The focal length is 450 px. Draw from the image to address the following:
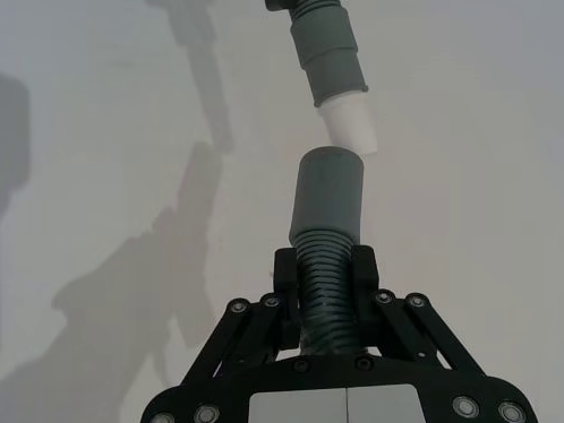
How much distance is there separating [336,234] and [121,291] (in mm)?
104

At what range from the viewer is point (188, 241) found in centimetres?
23.4

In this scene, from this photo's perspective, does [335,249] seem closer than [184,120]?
Yes

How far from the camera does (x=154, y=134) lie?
0.754 feet

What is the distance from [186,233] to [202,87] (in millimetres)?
87

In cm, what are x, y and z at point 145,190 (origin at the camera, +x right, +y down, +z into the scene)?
(-6.6, -1.0, 22.0)

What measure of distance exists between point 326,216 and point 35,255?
0.376ft

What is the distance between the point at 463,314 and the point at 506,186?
134mm

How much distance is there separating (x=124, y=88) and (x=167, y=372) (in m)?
0.14

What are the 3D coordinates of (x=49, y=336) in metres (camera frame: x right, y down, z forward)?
(-0.091, 0.049, 0.177)

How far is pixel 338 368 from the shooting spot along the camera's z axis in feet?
0.37

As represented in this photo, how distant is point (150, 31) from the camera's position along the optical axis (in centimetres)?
23.9

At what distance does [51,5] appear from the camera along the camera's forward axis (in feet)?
0.67

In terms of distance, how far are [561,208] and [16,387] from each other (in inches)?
16.57

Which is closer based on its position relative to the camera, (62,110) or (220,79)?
(62,110)

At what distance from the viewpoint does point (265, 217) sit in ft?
0.93

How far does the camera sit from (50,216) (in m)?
0.18

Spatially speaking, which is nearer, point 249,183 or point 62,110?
point 62,110

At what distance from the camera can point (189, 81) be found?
254 millimetres

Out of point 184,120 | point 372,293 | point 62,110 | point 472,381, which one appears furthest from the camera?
point 184,120

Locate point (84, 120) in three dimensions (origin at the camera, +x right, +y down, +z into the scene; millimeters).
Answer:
(-88, -41, 203)

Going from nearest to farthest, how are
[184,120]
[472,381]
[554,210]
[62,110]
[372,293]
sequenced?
[472,381] → [372,293] → [62,110] → [184,120] → [554,210]

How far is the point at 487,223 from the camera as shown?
42.3 cm
